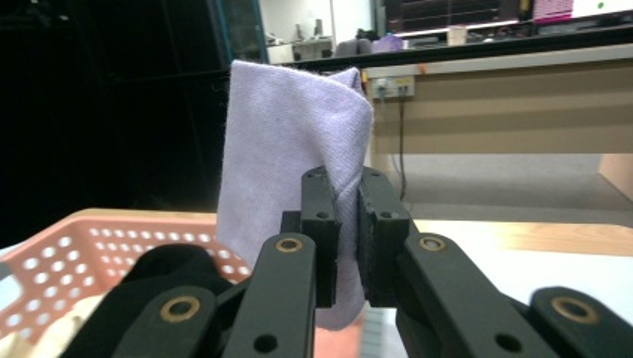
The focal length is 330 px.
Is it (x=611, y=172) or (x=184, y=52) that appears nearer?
(x=184, y=52)

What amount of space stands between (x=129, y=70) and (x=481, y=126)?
4.776 feet

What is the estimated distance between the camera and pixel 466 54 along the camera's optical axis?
1011mm

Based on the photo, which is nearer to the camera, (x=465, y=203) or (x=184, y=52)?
(x=184, y=52)

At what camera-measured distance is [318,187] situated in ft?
0.308

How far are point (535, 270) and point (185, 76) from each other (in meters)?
1.265

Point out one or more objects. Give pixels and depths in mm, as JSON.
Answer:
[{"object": "lavender cloth", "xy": [288, 179], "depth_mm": 122}, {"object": "basket", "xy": [90, 242], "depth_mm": 307}]

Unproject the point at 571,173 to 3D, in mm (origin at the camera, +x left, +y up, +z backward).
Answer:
(-1394, 26, -1759)

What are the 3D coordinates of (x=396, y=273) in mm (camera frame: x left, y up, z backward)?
(-20, -24, -81)

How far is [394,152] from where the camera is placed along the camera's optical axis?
1.450m

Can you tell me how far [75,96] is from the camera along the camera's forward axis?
1.262m

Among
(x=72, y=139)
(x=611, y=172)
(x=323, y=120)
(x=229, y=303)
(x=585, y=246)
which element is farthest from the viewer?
(x=611, y=172)

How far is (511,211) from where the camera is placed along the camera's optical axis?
1539 millimetres

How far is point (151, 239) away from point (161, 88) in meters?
1.206

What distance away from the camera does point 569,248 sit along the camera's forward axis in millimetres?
326

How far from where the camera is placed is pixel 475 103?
1.292m

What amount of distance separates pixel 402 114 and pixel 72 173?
1338mm

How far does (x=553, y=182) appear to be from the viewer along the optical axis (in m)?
1.707
